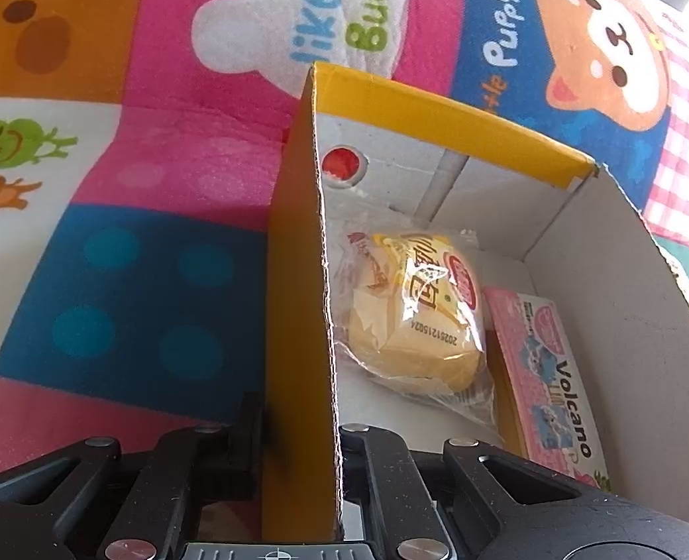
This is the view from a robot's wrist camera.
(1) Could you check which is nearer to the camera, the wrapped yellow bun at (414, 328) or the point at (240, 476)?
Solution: point at (240, 476)
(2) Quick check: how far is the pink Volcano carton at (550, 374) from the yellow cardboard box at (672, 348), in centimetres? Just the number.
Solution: 5.5
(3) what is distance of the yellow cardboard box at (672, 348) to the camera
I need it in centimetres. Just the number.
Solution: 16.3
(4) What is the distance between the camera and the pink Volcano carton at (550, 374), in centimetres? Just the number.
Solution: 19.6
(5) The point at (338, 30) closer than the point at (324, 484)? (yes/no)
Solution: No.
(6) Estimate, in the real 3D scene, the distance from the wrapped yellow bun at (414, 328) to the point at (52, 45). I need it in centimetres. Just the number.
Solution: 26.3
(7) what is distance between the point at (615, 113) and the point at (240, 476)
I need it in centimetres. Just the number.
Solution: 36.8
